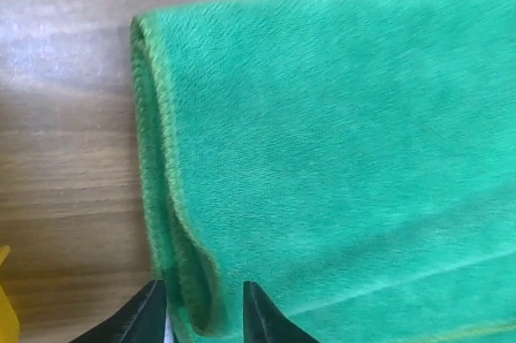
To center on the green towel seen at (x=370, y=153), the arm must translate right.
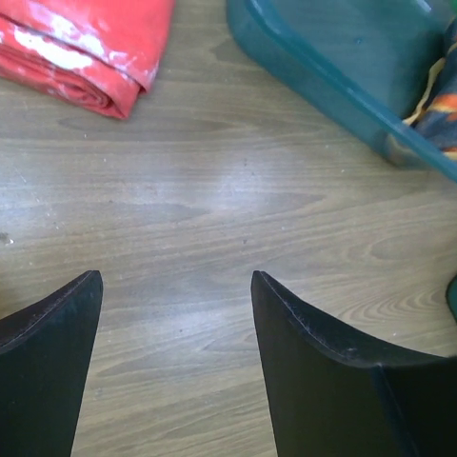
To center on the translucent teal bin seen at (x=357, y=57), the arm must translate right.
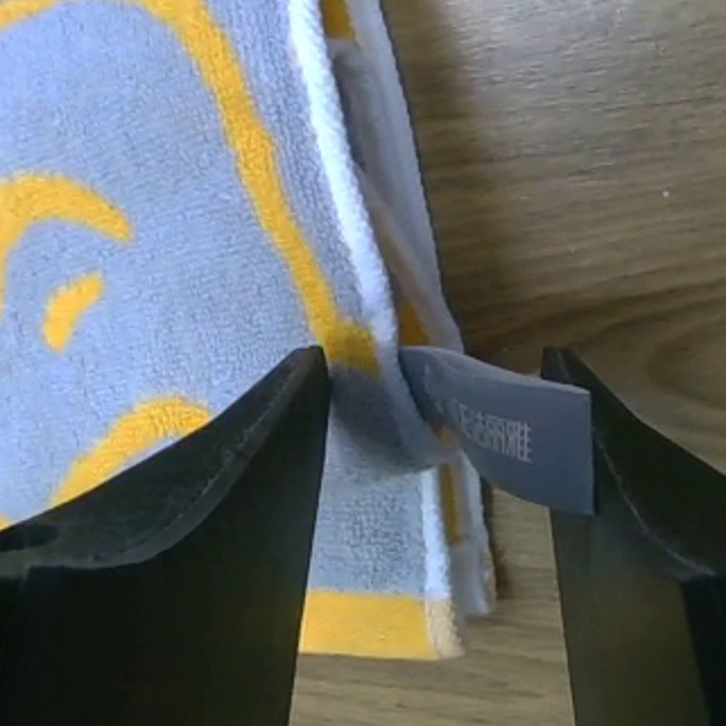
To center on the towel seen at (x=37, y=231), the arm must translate left.
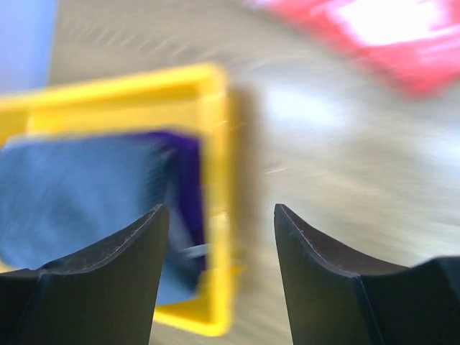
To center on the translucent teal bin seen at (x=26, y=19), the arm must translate left.
